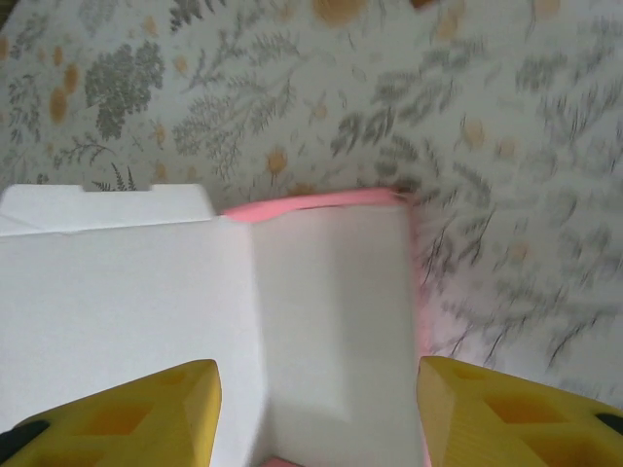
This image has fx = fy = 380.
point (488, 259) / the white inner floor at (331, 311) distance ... 0.108 meters.
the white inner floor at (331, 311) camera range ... 0.263 meters.
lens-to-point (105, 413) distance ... 0.070 meters.
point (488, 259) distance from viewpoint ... 0.208 meters.
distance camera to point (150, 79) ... 0.345 meters.
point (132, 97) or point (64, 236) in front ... Point (64, 236).
